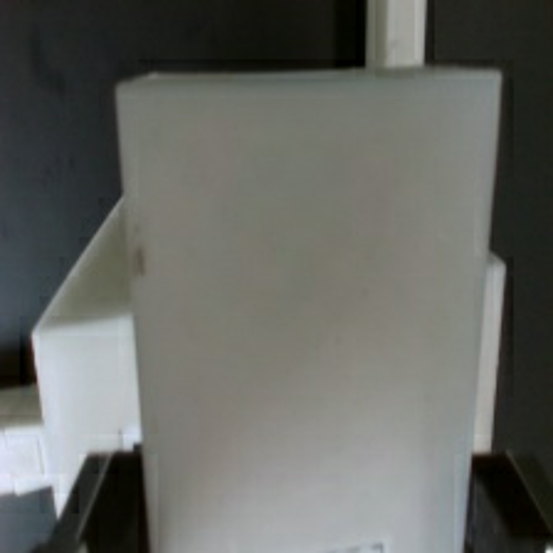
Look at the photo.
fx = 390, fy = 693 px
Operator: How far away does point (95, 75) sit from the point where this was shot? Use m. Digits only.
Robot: 0.205
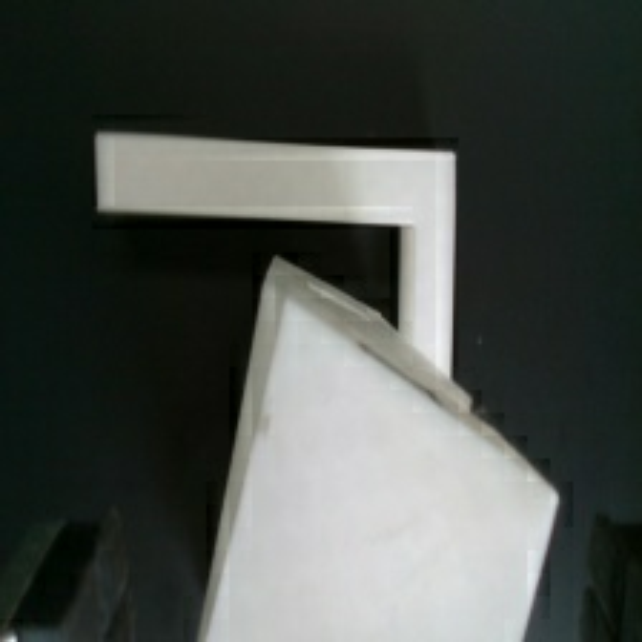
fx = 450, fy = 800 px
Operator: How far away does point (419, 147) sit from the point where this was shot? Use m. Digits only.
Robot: 0.252
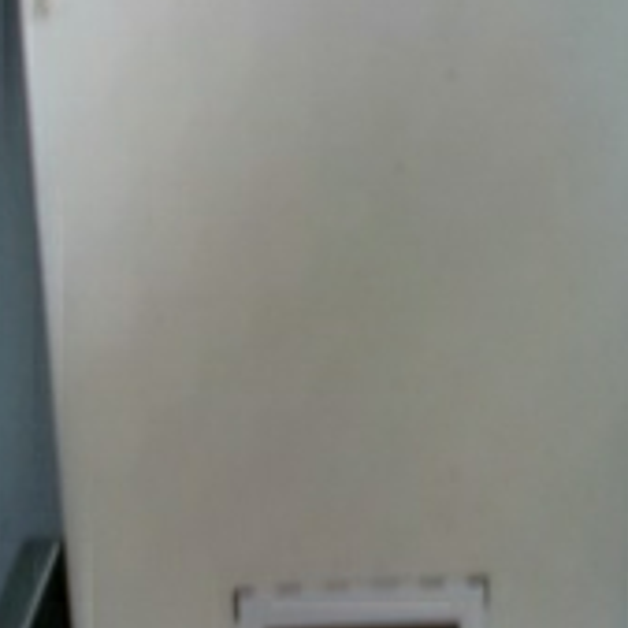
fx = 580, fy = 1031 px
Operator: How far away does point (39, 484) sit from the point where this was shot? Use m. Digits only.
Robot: 0.229
